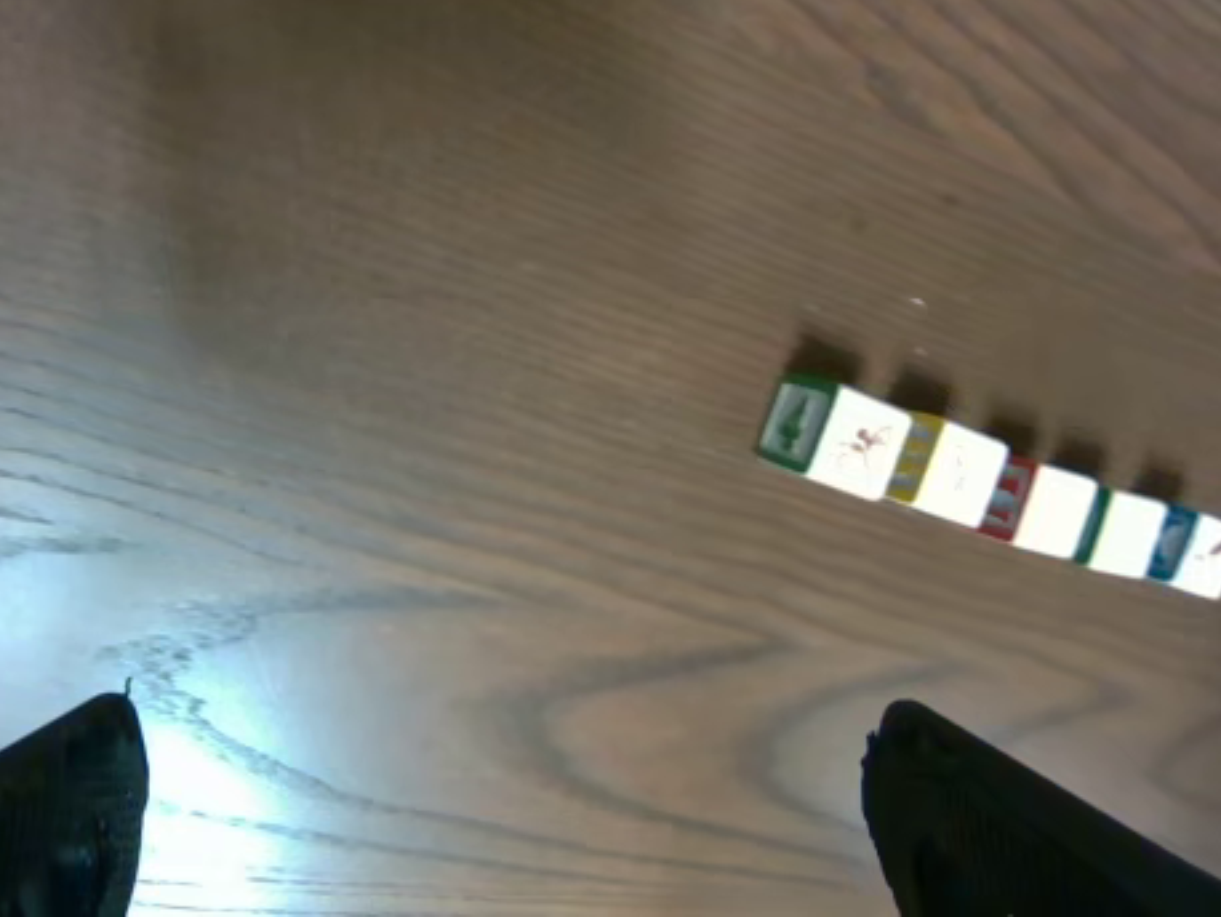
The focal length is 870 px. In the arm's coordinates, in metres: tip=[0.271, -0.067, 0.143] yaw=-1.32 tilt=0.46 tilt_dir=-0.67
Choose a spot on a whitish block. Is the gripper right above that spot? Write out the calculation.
Whitish block: at (1062, 491)
Spot straight below the gripper: (299, 464)
Offset right in the image ≈ 0.255 m
Offset up in the image ≈ -0.020 m
Image right, in the arm's axes = (cos(yaw), sin(yaw)) = (cos(-1.32), sin(-1.32)) = (0.248, -0.969)
Image up, in the arm's axes = (-sin(yaw), cos(yaw)) = (0.969, 0.248)
Move = offset right × image right + offset up × image up = 0.255 × (0.248, -0.969) + (-0.020) × (0.969, 0.248) = (0.044, -0.252) m
Goal = tip + move = (0.271, -0.067) + (0.044, -0.252) = (0.315, -0.319) m
Distance to move = √(0.044² + (-0.252)²) = 0.256 m
Lined up (within 0.02 m)? 0.256 ≥ 0.02, so no
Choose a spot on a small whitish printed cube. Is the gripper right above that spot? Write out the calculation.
Small whitish printed cube: at (1121, 539)
Spot straight below the gripper: (299, 464)
Offset right in the image ≈ 0.288 m
Offset up in the image ≈ -0.041 m
Image right, in the arm's axes = (cos(yaw), sin(yaw)) = (cos(-1.32), sin(-1.32)) = (0.248, -0.969)
Image up, in the arm's axes = (-sin(yaw), cos(yaw)) = (0.969, 0.248)
Move = offset right × image right + offset up × image up = 0.288 × (0.248, -0.969) + (-0.041) × (0.969, 0.248) = (0.032, -0.289) m
Goal = tip + move = (0.271, -0.067) + (0.032, -0.289) = (0.303, -0.356) m
Distance to move = √(0.032² + (-0.289)²) = 0.291 m
Lined up (within 0.02 m)? 0.291 ≥ 0.02, so no
